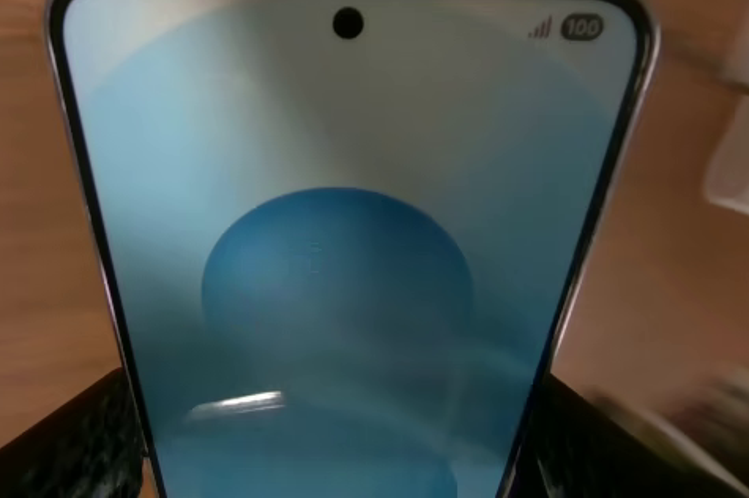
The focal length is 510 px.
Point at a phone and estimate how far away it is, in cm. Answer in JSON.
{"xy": [350, 126], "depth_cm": 6.6}
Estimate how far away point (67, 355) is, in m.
0.245
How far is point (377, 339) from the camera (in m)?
0.082
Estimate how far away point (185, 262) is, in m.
0.075
